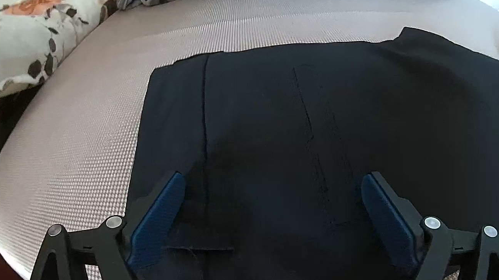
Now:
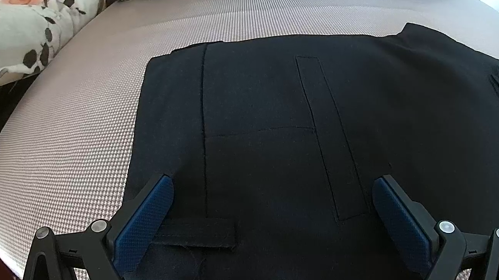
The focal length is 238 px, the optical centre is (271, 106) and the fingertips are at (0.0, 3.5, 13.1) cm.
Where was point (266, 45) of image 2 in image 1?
[265, 54]
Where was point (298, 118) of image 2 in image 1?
[295, 126]
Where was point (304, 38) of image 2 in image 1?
[302, 47]
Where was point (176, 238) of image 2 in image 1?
[181, 241]
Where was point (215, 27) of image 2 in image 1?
[215, 37]
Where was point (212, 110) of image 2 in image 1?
[213, 119]
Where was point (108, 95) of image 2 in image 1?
[113, 105]
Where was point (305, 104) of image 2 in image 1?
[303, 112]
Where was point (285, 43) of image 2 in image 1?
[283, 52]
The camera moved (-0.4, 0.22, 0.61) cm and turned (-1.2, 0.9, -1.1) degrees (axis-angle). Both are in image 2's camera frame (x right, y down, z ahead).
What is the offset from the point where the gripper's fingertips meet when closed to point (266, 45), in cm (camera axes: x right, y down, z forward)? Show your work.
Match in image 1: (265, 54)
Lens distortion: small
With the camera's turn undone = (265, 54) rotated by (1.2, -0.9, 1.1) degrees = (262, 49)
Shift in x = 262 - 266 = -4 px, too small to triangulate
Depth ~ 18.1 cm
Right of the camera ~ -0.3 cm
Down from the camera ~ -4.8 cm
From the fingertips = (right, down, depth) - fingertips = (-0.3, -4.8, 18.1) - (0.0, 3.5, 13.1) = (-0.3, -8.3, 5.0) cm
Between the fingers? no
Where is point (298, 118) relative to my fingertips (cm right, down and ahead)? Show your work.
Match in image 1: (295, 126)
Lens distortion: small
With the camera's turn undone = (295, 126) rotated by (1.2, -0.9, 1.1) degrees = (291, 121)
Shift in x = 291 - 298 = -7 px, too small to triangulate
Depth ~ 14.0 cm
Right of the camera = (x - centre x) * depth / focal length = (298 - 271) * 14.0 / 238 = 1.6 cm
Down from the camera = (y - centre y) * depth / focal length = (118 - 106) * 14.0 / 238 = 0.7 cm
From the fingertips = (right, down, depth) - fingertips = (1.6, 0.7, 14.0) - (0.0, 3.5, 13.1) = (1.6, -2.8, 0.9) cm
Between the fingers? no
